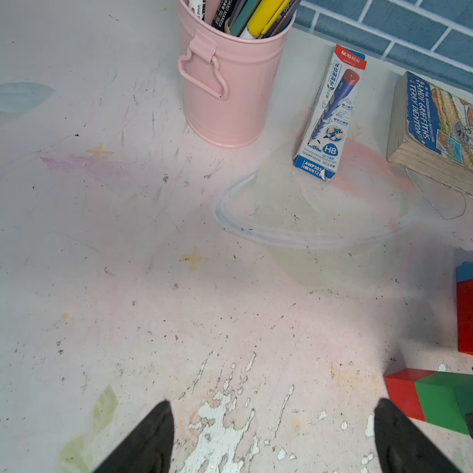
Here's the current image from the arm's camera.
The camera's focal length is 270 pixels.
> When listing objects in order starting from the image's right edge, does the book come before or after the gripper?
before
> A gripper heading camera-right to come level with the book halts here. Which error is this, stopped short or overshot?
stopped short
